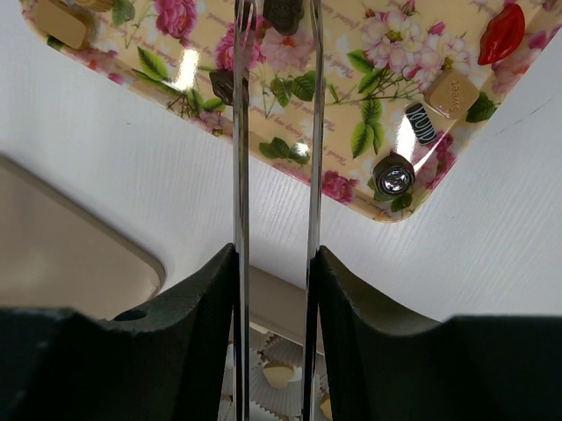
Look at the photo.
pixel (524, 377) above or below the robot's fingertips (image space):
below
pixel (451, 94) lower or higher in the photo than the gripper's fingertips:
higher
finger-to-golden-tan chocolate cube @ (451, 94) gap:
151 millimeters
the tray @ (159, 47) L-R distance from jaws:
left 80 millimeters
